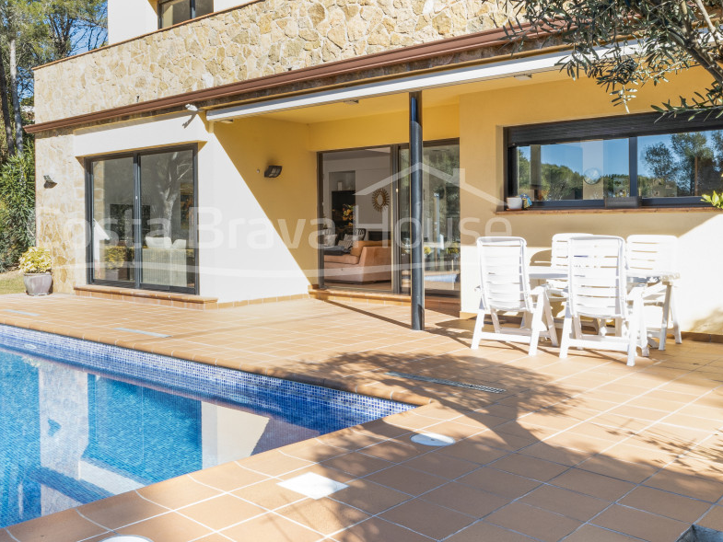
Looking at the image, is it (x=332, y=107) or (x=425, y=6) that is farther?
(x=332, y=107)

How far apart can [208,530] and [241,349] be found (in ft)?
13.5

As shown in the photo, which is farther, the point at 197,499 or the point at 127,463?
the point at 127,463

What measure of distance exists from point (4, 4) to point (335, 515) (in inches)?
722

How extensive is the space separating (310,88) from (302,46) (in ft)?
2.34

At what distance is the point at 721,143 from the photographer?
769 cm

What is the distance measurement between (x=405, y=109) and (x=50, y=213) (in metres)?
6.76

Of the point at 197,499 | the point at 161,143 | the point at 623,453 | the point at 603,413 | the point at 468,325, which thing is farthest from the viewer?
the point at 161,143

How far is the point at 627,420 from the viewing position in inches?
189

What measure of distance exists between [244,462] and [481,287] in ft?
12.4

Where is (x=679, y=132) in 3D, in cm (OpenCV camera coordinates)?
(323, -145, 783)

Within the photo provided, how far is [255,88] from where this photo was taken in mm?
9267

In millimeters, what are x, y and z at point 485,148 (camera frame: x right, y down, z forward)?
(1451, -1487, 8792)

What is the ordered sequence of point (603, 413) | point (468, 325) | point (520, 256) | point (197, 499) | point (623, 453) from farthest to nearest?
point (468, 325)
point (520, 256)
point (603, 413)
point (623, 453)
point (197, 499)

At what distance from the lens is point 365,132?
11.1 m

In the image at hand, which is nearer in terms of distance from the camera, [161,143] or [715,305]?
[715,305]

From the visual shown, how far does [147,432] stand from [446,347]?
2.99m

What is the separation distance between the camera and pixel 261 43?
9559 millimetres

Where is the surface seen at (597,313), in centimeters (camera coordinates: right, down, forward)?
(196, 34, 646)

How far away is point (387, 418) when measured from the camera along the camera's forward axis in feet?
15.6

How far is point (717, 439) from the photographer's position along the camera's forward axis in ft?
14.7

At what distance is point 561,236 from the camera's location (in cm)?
762

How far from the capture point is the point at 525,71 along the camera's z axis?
6922 millimetres
